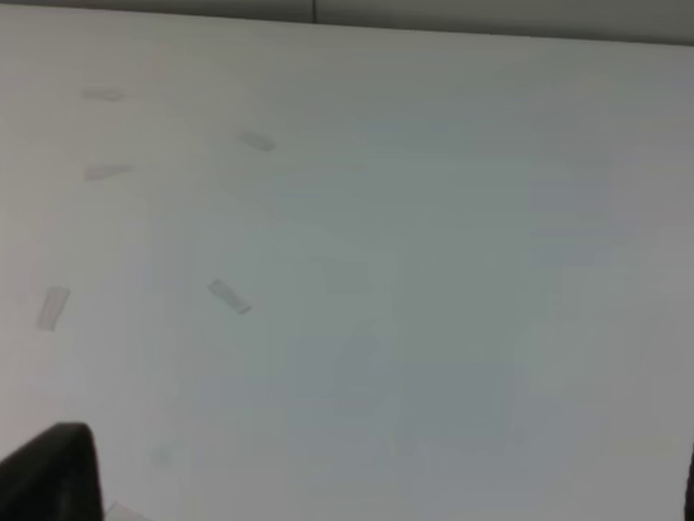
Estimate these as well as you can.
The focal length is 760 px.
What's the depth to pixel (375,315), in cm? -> Roughly 45.6cm from the viewpoint.
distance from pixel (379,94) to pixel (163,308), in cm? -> About 25.6cm, straight-line.
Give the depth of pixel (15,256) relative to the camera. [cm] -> I'd estimate 48.2cm.
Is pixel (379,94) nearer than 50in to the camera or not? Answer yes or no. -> Yes
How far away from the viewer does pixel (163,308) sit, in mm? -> Somewhere near 455mm.
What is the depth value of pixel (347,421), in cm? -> 40.9cm or so.
